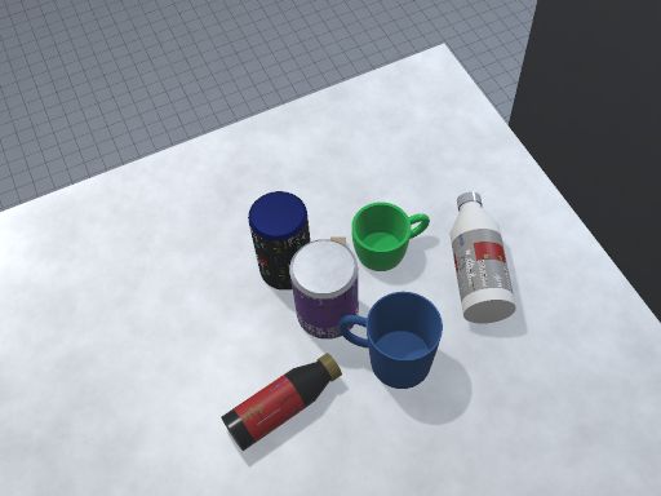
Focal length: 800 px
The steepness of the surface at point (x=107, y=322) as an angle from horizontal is 0 degrees.
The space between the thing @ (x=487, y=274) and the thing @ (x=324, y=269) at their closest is 12 cm.
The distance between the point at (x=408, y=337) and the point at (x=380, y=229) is 15 cm.
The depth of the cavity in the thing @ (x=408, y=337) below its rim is 8 cm.
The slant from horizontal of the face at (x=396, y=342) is 0 degrees.
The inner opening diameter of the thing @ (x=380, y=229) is 6 cm.
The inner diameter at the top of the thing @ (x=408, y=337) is 8 cm.
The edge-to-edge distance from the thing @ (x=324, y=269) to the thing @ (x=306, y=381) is 3 cm.
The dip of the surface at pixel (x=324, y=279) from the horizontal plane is 0 degrees.
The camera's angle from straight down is 31 degrees.
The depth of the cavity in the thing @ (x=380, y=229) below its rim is 5 cm.
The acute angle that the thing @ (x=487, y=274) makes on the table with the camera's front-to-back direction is 0 degrees.
